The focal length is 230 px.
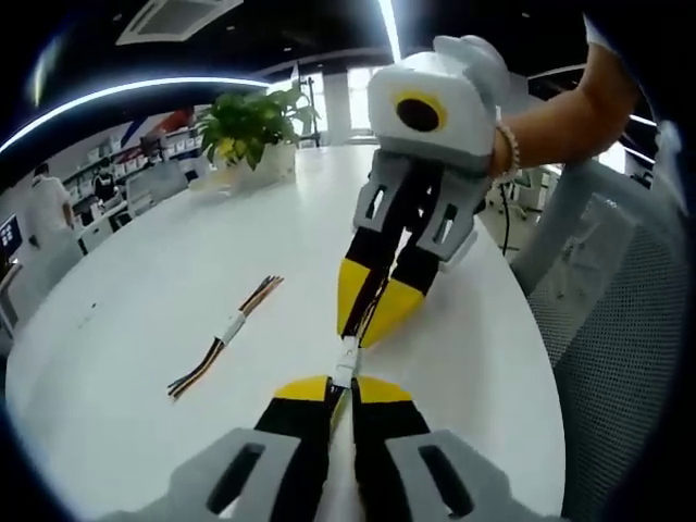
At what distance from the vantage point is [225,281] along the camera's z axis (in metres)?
0.242

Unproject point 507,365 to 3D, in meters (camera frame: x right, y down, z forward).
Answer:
(0.121, 0.072, 0.130)

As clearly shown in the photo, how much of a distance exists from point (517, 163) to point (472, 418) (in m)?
0.207

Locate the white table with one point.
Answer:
(141, 283)

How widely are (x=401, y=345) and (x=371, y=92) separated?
6.60 inches

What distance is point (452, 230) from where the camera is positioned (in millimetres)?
123

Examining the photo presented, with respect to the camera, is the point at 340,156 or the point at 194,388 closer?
the point at 194,388

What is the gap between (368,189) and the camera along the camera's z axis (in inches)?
5.97

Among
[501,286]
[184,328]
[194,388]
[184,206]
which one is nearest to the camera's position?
[194,388]

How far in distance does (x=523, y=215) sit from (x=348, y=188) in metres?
2.907

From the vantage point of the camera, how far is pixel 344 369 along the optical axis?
0.130m

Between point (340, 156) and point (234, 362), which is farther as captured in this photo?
point (340, 156)

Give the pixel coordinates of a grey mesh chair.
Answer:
[631,326]

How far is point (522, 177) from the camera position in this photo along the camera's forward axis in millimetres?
2167

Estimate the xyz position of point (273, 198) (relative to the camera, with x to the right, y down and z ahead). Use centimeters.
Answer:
(-17.0, -16.7, 50.1)

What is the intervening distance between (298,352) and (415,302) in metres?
0.094

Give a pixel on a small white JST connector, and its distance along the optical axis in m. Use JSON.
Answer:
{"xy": [347, 360], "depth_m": 0.134}

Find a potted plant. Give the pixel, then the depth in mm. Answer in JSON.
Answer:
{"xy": [253, 127], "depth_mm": 503}

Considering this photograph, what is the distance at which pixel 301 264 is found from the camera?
0.259 m

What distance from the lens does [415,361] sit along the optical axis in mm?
148

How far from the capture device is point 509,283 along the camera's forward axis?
0.205 m
